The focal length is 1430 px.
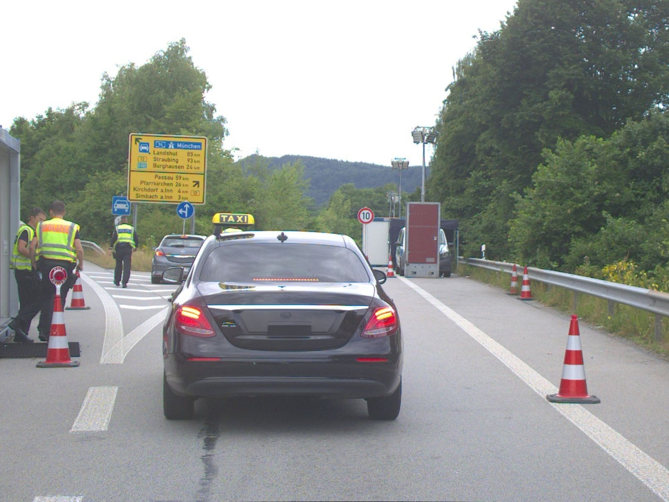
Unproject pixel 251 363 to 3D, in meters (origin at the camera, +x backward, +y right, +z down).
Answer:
(-10.05, -0.58, 0.78)

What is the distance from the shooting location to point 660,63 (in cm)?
5006

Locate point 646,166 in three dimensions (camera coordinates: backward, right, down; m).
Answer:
(-33.29, 7.26, -1.96)

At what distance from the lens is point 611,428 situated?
36.3 ft

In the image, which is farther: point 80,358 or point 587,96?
point 587,96

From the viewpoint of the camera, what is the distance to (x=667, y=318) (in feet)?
68.1

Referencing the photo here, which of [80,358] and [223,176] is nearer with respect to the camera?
[80,358]

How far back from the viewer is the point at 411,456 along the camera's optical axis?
960 centimetres

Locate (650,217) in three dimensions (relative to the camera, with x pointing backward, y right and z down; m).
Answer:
(-33.01, 7.31, -0.77)

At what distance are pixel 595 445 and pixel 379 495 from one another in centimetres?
247

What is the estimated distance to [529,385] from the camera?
14.1m

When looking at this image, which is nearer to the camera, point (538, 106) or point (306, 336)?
point (306, 336)

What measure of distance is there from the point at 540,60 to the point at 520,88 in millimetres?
1342

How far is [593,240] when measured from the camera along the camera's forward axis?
3297cm

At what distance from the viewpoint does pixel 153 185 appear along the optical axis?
201 feet

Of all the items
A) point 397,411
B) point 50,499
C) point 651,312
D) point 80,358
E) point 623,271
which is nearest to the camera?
point 50,499

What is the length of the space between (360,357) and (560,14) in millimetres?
42291

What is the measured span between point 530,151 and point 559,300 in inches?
886

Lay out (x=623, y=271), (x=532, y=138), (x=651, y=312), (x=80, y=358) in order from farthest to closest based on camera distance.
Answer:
1. (x=532, y=138)
2. (x=623, y=271)
3. (x=651, y=312)
4. (x=80, y=358)

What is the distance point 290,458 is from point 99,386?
4.43 meters

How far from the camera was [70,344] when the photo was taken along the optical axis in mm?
15289

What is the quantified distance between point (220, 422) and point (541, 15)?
42039 mm

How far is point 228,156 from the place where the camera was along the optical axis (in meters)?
75.0
